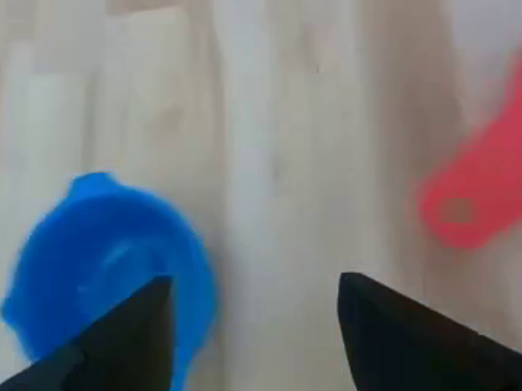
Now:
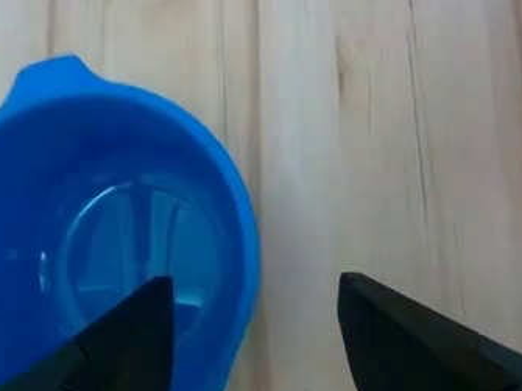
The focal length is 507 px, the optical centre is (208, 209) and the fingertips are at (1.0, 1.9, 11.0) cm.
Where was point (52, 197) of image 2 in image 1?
[91, 257]
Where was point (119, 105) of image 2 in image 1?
[131, 199]
